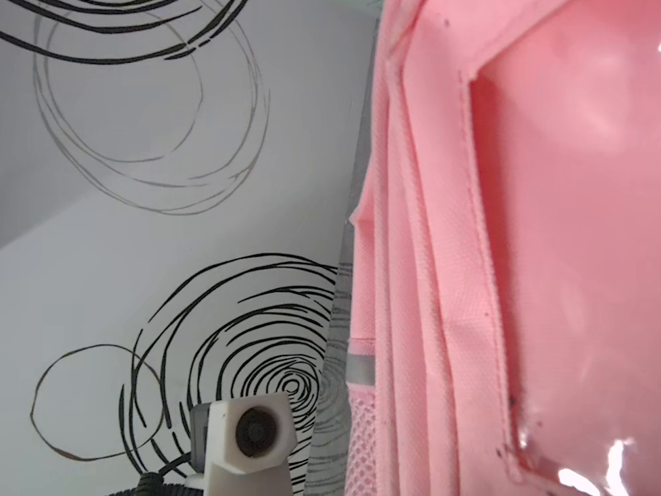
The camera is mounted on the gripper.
Operator: distance camera pixel (104, 9)
Robot: 41.6 centimetres.
Operator: Is it pixel (81, 461) or pixel (518, 453) that's farther from the camera?
Robot: Pixel (81, 461).
Operator: Need depth of pixel (597, 66) from the camera.
Robot: 6.2 centimetres.
Operator: How long would a straight line from pixel (194, 47) to pixel (518, 453) be?
Robot: 42.0 centimetres.
Operator: I want to know how far pixel (194, 47) is from the camera.
Robot: 42.7 centimetres.
Operator: Can you tell how far pixel (616, 453) is from the camera?
Robot: 6.1 centimetres.
